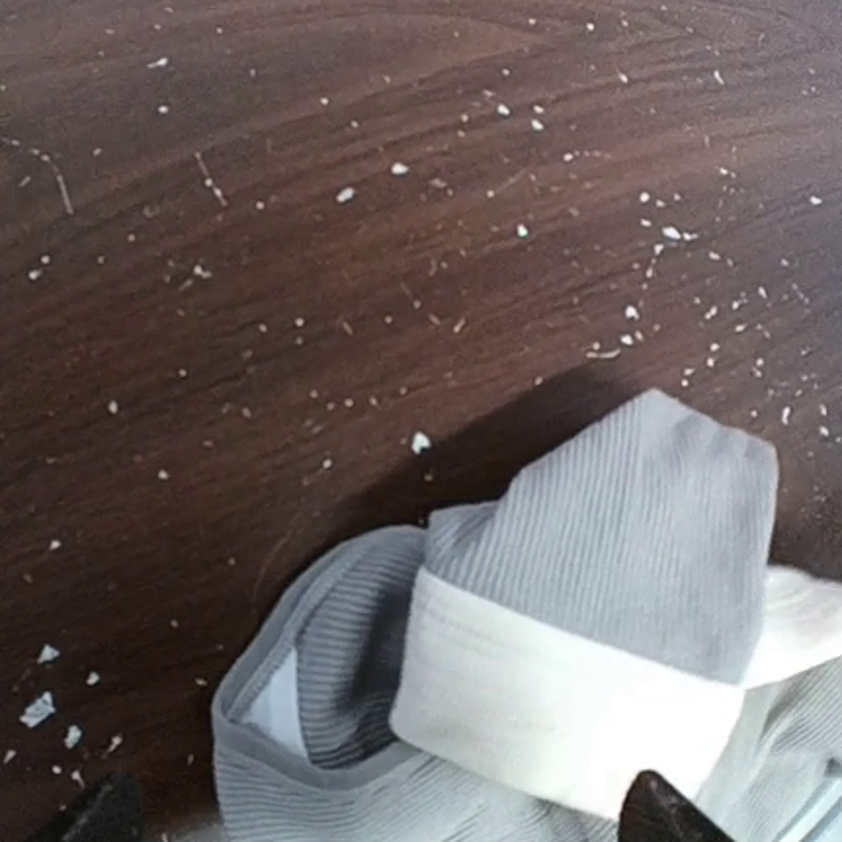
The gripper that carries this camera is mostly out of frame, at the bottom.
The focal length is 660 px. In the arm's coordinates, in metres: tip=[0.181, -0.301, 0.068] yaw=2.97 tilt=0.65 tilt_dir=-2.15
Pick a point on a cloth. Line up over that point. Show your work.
Cloth: at (444, 710)
Where the gripper would land: (316, 734)
Error right in the picture ≈ 0.023 m
Error up in the picture ≈ 0.009 m
Picture right, in the arm's axes = (cos(yaw), sin(yaw)) = (cos(2.97), sin(2.97)) = (-0.985, 0.171)
Picture up, in the arm's axes = (-sin(yaw), cos(yaw)) = (-0.171, -0.985)
Move = error right × picture right + error up × picture up = 0.023 × (-0.985, 0.171) + 0.009 × (-0.171, -0.985) = (-0.024, -0.005) m
Goal = tip + move = (0.181, -0.301) + (-0.024, -0.005) = (0.157, -0.306) m
Distance to move = √((-0.024)² + (-0.005)²) = 0.025 m
Lined up already (within 0.02 m)? 0.025 ≥ 0.02, so no
